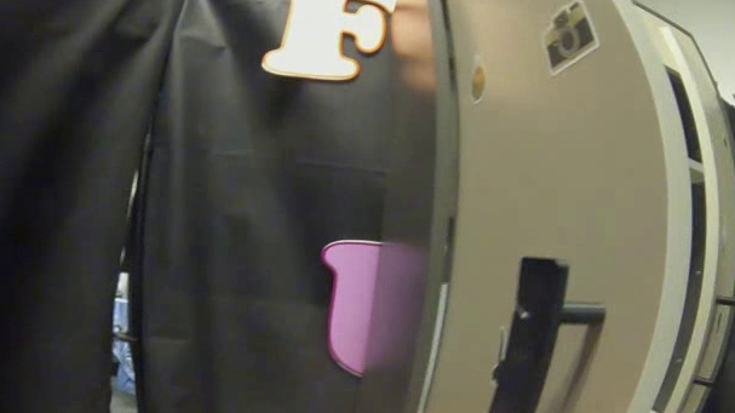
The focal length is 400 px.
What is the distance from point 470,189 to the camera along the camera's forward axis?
0.313 m

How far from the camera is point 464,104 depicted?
1.108ft

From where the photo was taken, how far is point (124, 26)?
1.591ft

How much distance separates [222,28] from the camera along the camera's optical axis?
0.691 m

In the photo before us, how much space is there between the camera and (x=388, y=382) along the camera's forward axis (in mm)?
404

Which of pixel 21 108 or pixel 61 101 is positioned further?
pixel 61 101

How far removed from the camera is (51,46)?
0.338 m

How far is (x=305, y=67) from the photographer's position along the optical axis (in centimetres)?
69.0

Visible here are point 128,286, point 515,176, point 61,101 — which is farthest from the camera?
point 128,286

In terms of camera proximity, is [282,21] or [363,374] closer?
[363,374]

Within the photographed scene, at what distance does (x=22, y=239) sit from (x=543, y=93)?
0.568 metres

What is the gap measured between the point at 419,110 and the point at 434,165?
0.354 feet

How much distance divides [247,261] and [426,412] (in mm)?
450

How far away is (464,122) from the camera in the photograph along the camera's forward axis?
1.096 feet

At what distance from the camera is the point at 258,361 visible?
63.8cm

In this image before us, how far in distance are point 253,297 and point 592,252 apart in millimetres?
607

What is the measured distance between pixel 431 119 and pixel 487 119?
0.096 metres

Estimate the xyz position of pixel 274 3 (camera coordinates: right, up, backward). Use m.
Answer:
(-0.166, 0.501, -0.706)

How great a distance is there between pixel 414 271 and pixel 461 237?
8.2 centimetres

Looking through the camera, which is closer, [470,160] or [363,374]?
[470,160]

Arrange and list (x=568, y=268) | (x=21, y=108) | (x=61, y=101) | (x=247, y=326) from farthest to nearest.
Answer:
(x=247, y=326)
(x=61, y=101)
(x=21, y=108)
(x=568, y=268)

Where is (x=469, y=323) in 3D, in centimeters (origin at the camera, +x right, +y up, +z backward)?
(8.0, -9.6, -27.3)

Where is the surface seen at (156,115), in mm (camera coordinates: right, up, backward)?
(-364, 200, -606)
